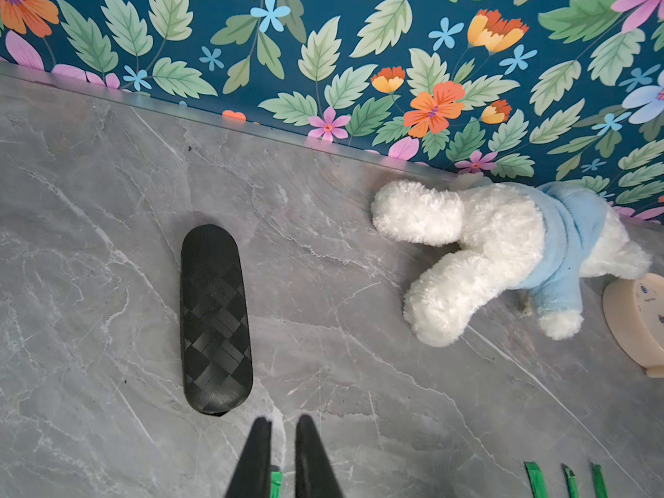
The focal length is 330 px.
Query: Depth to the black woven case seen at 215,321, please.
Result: 279 mm.
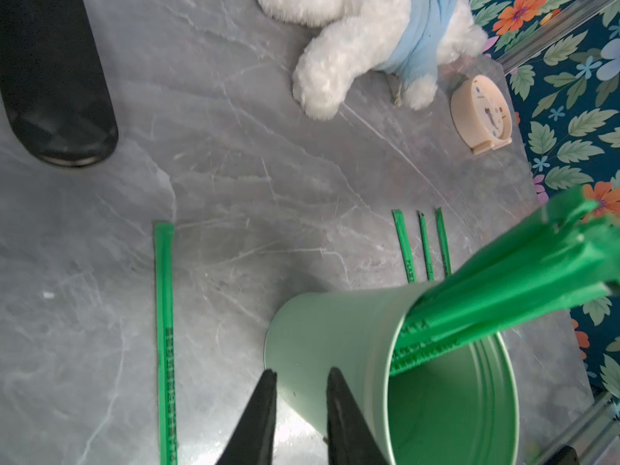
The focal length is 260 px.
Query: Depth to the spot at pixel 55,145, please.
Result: 177 mm.
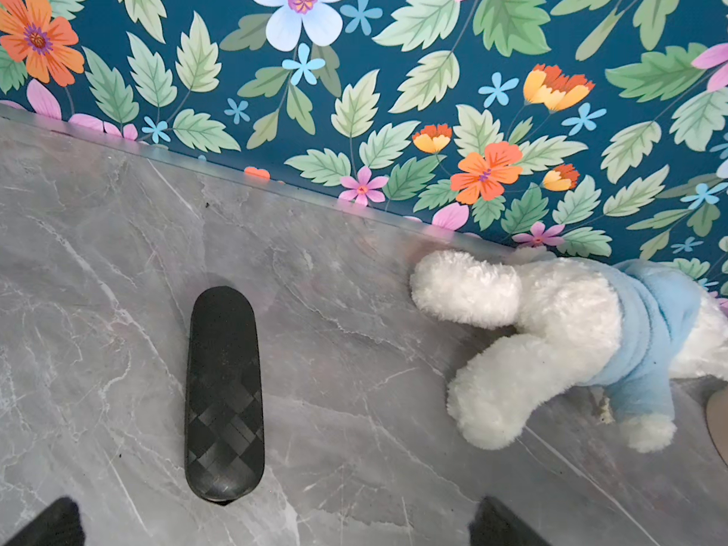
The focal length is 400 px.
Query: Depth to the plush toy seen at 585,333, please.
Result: 397 mm.
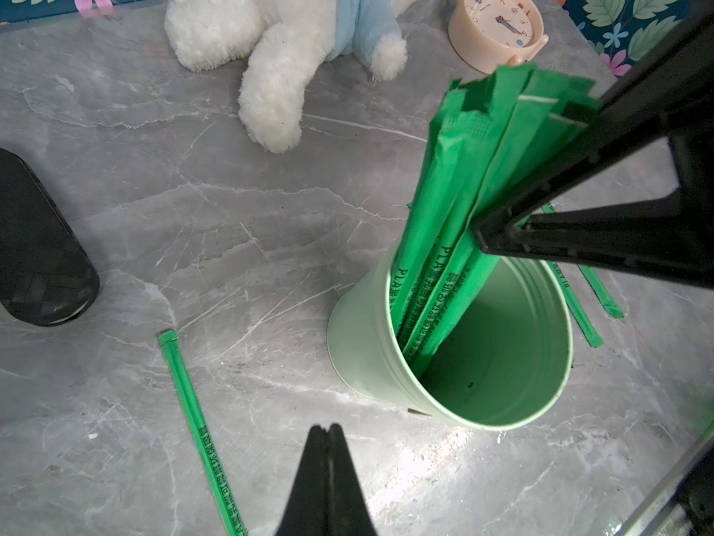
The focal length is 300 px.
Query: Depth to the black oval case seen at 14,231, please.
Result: 209 mm.
